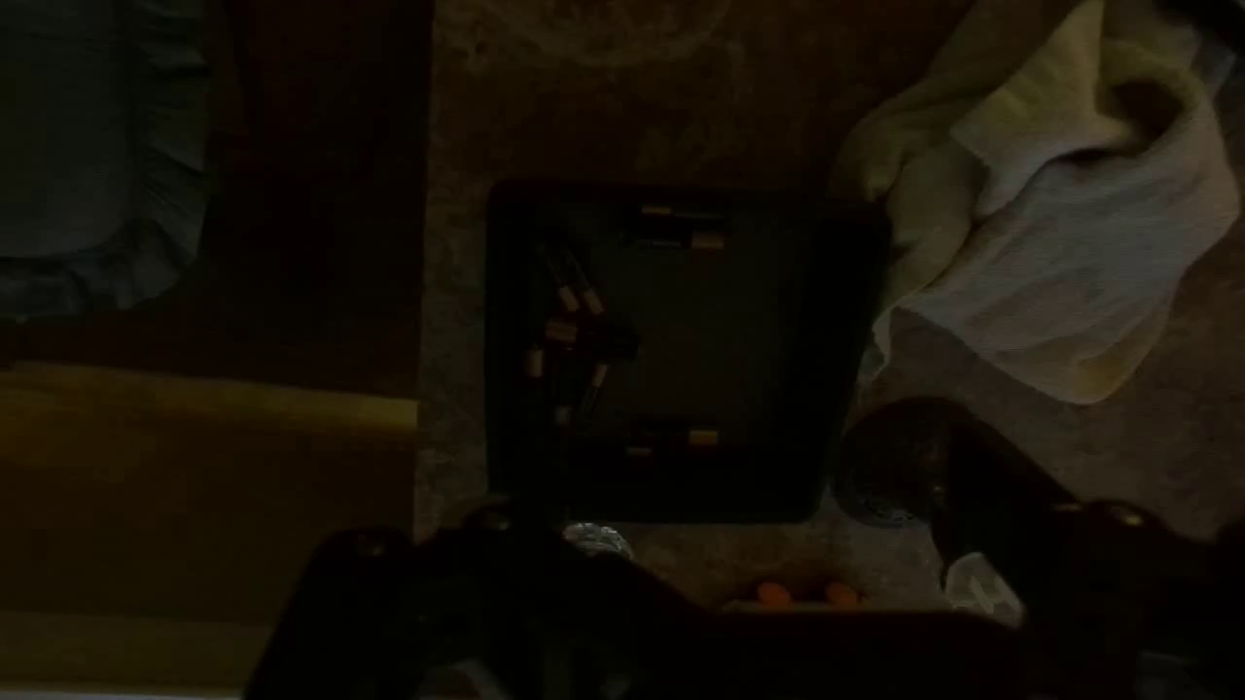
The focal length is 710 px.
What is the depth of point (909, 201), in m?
0.302
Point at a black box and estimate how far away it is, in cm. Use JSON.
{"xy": [729, 332], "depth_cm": 37.0}
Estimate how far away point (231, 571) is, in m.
0.670
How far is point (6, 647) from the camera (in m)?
0.574
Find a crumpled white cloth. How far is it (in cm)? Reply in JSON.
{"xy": [1090, 224], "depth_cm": 29.5}
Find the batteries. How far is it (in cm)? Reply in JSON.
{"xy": [706, 240], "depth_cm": 33.6}
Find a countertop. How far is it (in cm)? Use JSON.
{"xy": [719, 116], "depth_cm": 32.6}
